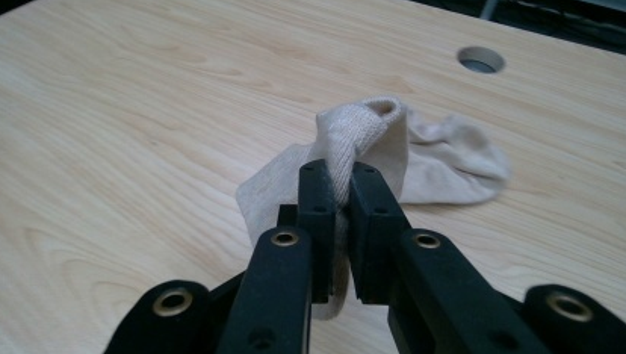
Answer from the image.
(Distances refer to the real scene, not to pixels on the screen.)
Input: How far off is the point at (14,43) from the point at (106,12)?
Output: ~0.106m
Input: Which one is more in the foreground, the point at (106,12) or the point at (434,206)?
Output: The point at (434,206)
Input: Tell me how far into the scene the point at (185,171) sits, measured from the camera.
Output: ~0.263m
Input: Is the point at (415,100) in front of the point at (14,43), as seen from the camera? (yes/no)
Output: Yes
Input: How far into the scene is the point at (443,14), counting from the camera?
Output: ~0.407m
